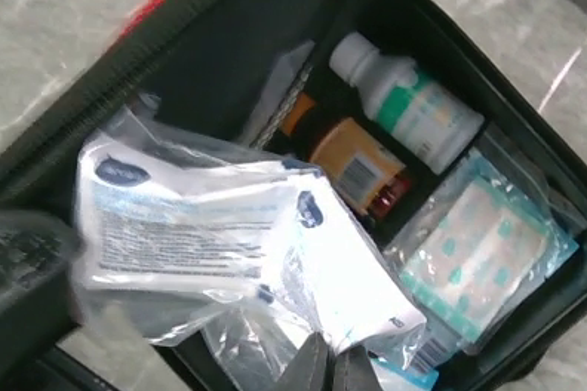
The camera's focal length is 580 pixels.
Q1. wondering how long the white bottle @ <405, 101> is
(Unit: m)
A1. 0.105 metres

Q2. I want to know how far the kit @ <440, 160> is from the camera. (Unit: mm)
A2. 362 millimetres

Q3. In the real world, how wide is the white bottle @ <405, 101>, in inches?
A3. 1.6 inches

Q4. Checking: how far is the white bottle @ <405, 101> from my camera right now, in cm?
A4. 35.5 centimetres

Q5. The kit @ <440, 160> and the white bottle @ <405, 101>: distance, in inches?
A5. 1.7 inches

